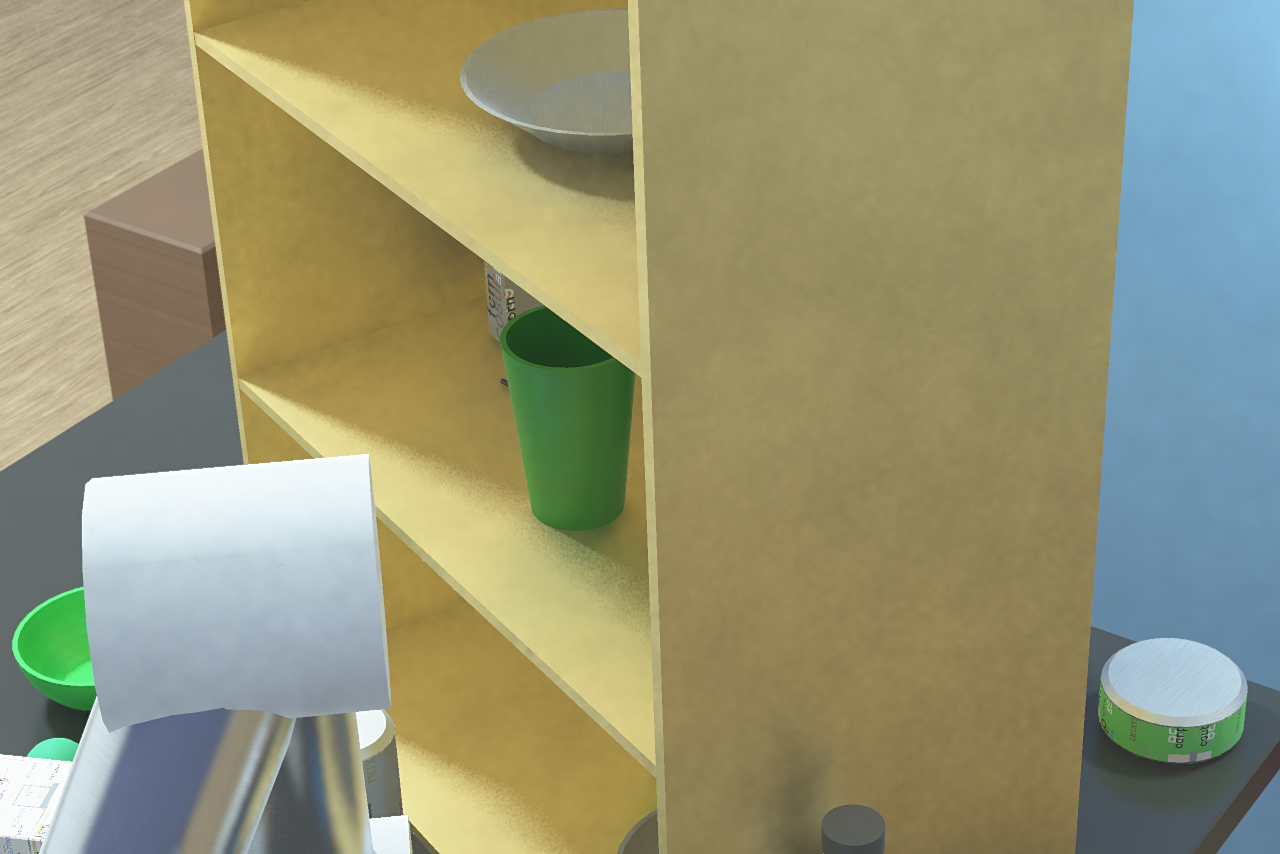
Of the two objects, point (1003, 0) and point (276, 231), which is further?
point (276, 231)

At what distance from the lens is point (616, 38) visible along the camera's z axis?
1372mm

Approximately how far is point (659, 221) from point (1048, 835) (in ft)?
1.616

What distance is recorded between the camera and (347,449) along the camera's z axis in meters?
1.475

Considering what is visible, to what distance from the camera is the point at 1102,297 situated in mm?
1254

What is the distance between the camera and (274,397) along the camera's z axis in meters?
1.525

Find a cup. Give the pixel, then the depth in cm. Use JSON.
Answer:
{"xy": [568, 420], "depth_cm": 135.6}

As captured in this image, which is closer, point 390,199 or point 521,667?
point 390,199

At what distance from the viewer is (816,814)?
1.301 meters

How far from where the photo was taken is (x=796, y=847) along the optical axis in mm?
1303

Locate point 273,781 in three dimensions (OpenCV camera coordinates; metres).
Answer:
(-0.157, 0.152, 1.153)

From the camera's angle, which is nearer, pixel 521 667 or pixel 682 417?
pixel 682 417

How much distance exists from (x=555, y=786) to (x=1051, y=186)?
20.87 inches

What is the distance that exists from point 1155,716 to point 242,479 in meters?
0.655

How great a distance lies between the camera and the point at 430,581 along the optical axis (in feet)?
5.560

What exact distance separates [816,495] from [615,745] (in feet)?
1.401

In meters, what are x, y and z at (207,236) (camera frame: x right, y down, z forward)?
(-0.477, -0.210, 2.966)

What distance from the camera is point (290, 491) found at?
1.105 m
